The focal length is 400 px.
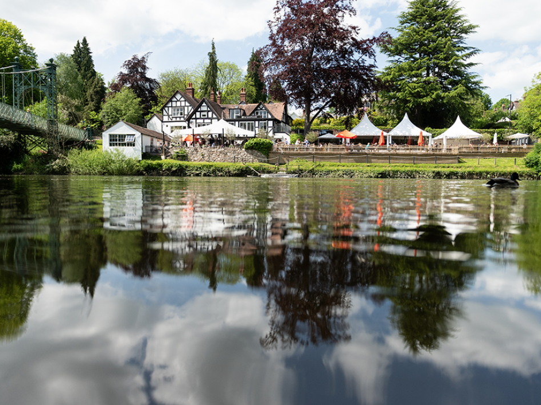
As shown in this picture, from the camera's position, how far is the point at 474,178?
32567 millimetres

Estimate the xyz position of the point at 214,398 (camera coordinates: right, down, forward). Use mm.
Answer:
(-232, 817, 1689)

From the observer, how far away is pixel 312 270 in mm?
3464

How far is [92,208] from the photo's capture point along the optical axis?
8.68m

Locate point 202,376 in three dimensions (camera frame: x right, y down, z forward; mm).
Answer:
(-305, 785, 1832)

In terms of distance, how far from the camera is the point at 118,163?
36.6 metres

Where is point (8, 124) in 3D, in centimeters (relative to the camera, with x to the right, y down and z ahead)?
(-2297, -690, 3588)

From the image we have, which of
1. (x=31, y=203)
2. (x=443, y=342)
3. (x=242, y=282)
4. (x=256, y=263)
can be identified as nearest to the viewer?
(x=443, y=342)

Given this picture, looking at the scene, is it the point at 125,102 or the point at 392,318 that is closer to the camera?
the point at 392,318

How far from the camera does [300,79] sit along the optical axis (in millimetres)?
44206

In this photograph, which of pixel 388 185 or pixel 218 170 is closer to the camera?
pixel 388 185

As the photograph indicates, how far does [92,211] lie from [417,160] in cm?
3788

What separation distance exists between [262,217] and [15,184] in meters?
16.4

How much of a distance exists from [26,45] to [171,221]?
5663cm

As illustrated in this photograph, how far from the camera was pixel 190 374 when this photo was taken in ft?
6.06

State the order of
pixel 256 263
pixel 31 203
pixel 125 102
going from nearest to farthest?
1. pixel 256 263
2. pixel 31 203
3. pixel 125 102

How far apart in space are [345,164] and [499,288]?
119ft

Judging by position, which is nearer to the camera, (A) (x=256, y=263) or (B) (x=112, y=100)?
(A) (x=256, y=263)

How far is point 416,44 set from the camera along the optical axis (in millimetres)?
61358

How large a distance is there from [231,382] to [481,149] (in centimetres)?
4635

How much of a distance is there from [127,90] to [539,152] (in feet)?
192

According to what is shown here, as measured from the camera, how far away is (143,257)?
13.2ft

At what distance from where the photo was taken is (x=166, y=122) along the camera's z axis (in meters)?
70.9
